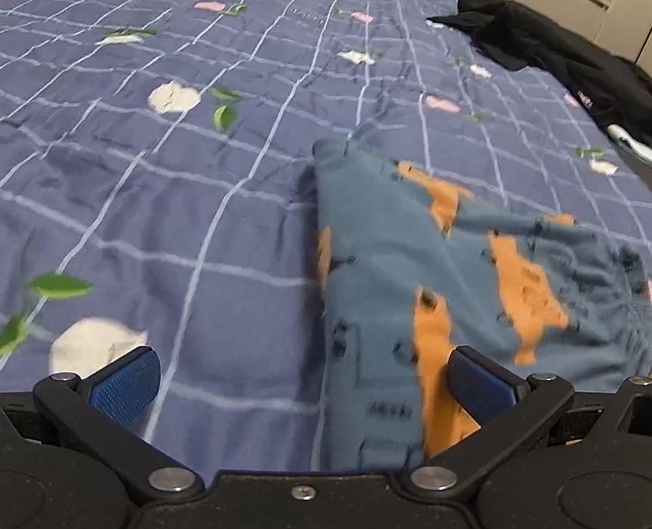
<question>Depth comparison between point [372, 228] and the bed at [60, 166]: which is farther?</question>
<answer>the bed at [60, 166]</answer>
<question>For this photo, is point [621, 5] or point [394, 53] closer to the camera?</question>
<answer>point [394, 53]</answer>
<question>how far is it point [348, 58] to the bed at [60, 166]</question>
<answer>around 38.0 cm</answer>
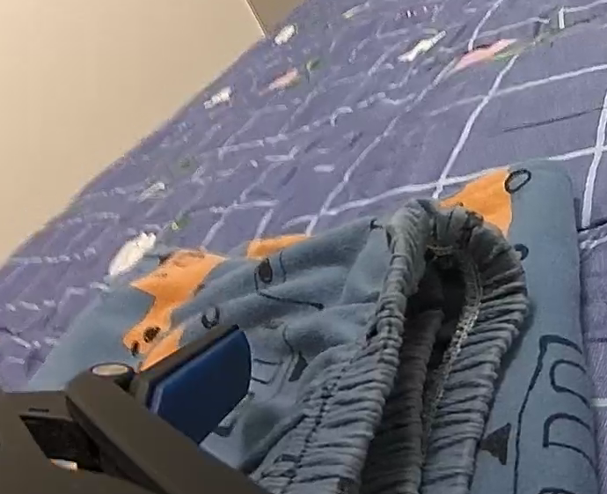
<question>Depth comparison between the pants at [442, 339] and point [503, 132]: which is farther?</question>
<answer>point [503, 132]</answer>
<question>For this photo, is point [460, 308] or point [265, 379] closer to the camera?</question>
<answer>point [460, 308]</answer>
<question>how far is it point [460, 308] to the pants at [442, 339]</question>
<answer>around 0.9 cm</answer>
